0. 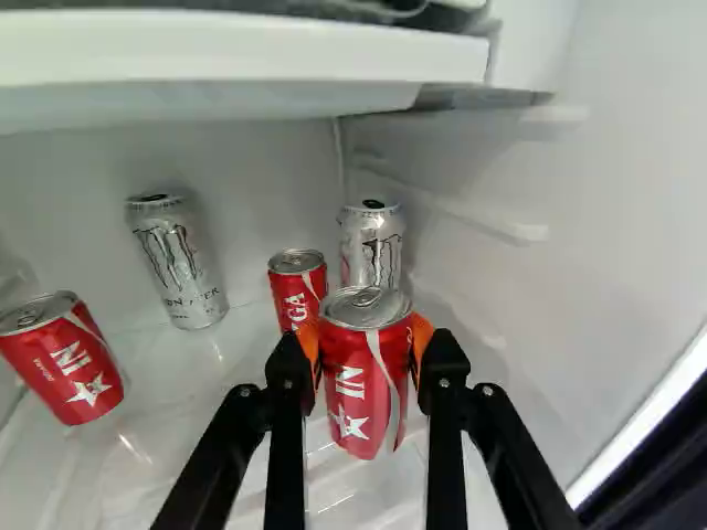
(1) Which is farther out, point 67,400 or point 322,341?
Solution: Point 67,400.
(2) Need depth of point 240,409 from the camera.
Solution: 4.5 inches.
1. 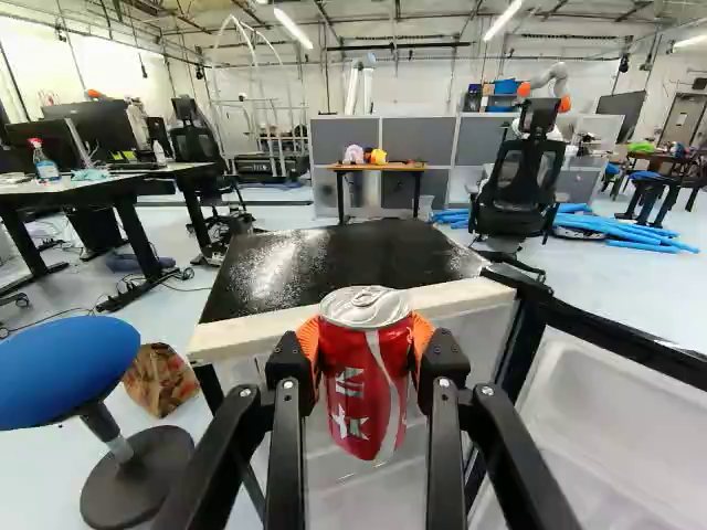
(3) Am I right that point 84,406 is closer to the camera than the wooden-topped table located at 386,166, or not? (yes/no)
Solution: Yes.
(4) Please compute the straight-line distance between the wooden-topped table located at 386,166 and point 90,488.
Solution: 112.7 inches.
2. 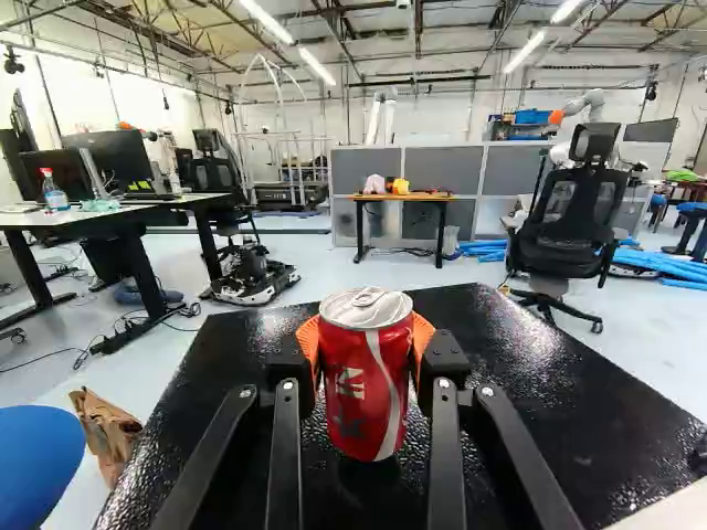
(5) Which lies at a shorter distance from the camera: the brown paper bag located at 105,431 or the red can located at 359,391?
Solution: The red can.
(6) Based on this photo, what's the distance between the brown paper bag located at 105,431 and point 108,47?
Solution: 320.0 inches.
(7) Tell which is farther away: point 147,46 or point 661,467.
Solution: Point 147,46.
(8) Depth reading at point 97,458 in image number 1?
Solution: 36.5 inches.
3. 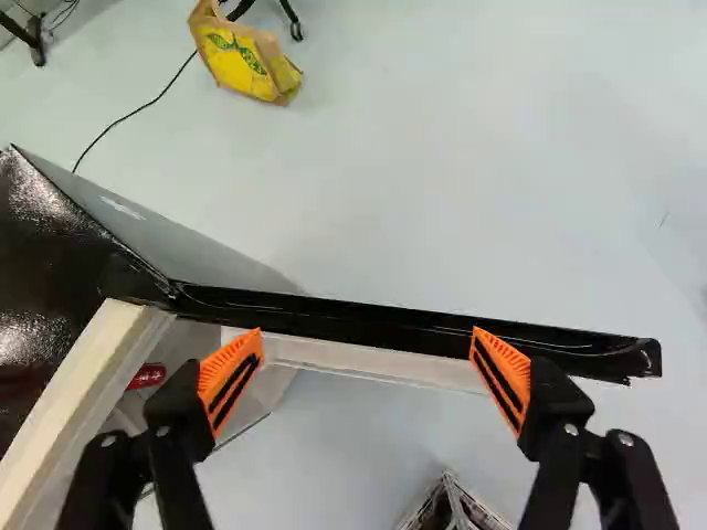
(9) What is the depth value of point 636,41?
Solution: 45.1 inches.
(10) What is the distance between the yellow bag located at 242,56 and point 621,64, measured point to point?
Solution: 67.1 inches.
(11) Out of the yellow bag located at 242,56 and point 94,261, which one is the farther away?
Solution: The yellow bag located at 242,56.
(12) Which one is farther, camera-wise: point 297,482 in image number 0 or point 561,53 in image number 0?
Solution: Point 561,53 in image number 0.
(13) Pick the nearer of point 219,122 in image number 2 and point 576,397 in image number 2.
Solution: Point 576,397 in image number 2.
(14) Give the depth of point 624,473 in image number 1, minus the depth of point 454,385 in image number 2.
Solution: 7.1 inches.
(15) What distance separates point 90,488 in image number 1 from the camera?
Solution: 29.2 inches.
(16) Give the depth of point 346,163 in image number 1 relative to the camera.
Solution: 109.6 inches.
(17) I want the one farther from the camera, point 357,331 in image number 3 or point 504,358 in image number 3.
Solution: Point 357,331 in image number 3.
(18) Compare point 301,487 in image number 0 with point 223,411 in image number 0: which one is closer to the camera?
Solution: Point 301,487 in image number 0.
